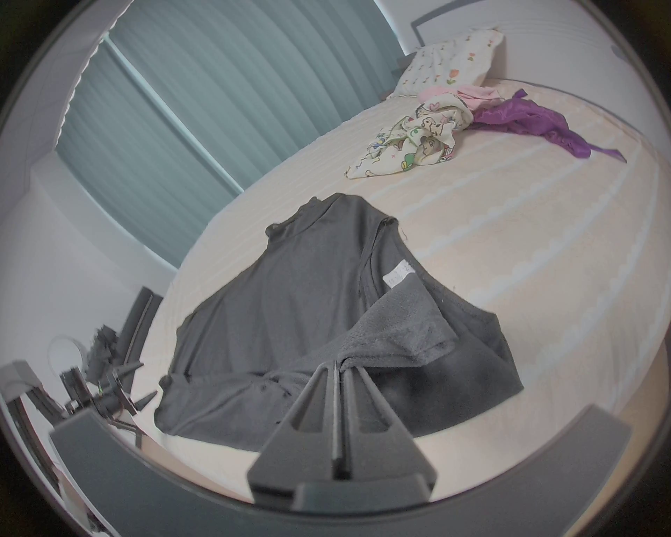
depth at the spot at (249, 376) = 20 cm
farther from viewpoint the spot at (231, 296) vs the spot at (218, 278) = the spot at (218, 278)
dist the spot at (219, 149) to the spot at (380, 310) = 177 cm
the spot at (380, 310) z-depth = 13 cm
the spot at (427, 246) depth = 20 cm
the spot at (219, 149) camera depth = 118 cm
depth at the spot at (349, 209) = 29 cm
